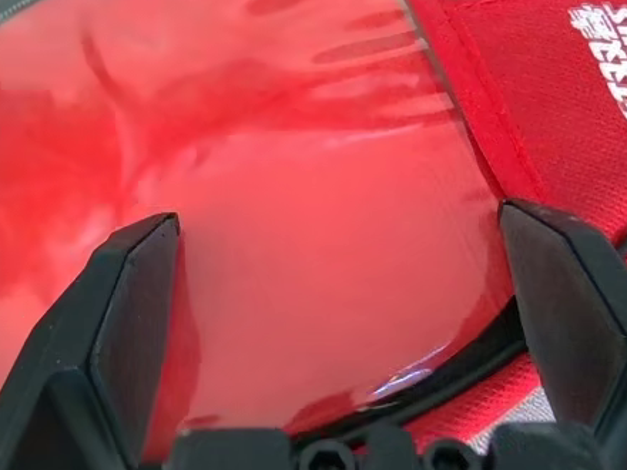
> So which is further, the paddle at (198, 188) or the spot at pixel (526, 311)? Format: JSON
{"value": "paddle at (198, 188)"}
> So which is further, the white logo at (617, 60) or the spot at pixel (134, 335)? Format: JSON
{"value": "white logo at (617, 60)"}
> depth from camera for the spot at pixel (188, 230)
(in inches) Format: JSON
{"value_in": 5.3}
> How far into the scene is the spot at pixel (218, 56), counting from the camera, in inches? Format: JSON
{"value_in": 6.2}
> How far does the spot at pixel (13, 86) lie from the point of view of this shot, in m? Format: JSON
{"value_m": 0.159}
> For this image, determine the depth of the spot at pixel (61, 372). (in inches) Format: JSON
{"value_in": 3.0}
